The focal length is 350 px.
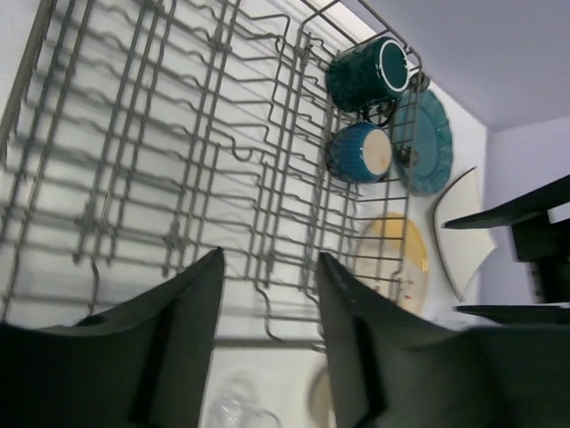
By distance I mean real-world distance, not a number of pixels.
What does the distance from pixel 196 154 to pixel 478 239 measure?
68.9 centimetres

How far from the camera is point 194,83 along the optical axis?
39.2 centimetres

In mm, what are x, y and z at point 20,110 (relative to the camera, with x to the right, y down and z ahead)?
(-223, -90, 292)

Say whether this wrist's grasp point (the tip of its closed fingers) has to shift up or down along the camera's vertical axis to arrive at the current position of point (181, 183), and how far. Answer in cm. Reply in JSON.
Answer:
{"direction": "up", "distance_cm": 5.4}

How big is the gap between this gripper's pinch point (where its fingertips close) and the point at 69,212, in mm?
251

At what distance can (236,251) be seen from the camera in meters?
0.42

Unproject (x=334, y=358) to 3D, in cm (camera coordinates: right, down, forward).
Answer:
(1.5, 4.2, 10.2)

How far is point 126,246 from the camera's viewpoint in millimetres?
344

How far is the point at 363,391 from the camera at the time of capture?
0.06 metres

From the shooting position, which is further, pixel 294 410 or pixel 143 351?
pixel 294 410

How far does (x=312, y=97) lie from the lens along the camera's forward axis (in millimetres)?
501

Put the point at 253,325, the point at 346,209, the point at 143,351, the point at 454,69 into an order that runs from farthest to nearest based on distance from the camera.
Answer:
the point at 454,69 → the point at 346,209 → the point at 253,325 → the point at 143,351

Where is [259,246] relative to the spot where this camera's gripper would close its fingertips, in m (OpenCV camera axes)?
(-0.024, 0.020, 0.290)

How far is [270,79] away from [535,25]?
440 millimetres

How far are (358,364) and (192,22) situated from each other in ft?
1.40

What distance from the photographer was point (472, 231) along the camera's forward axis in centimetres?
77.8

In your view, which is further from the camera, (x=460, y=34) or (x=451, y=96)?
(x=451, y=96)

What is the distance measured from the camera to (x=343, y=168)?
48.3 cm

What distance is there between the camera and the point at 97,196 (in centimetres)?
32.8

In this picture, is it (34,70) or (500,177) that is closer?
(34,70)

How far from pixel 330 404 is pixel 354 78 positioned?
46.6 centimetres

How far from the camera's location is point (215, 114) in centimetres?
40.9

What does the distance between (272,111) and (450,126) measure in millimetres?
444

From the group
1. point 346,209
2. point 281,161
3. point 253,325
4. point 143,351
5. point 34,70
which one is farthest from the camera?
point 346,209

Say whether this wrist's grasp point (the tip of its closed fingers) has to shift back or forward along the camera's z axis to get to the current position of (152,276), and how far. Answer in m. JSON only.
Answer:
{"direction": "forward", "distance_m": 0.209}

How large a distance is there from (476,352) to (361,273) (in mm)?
534

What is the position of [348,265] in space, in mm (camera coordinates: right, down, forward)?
(100, 75, 537)
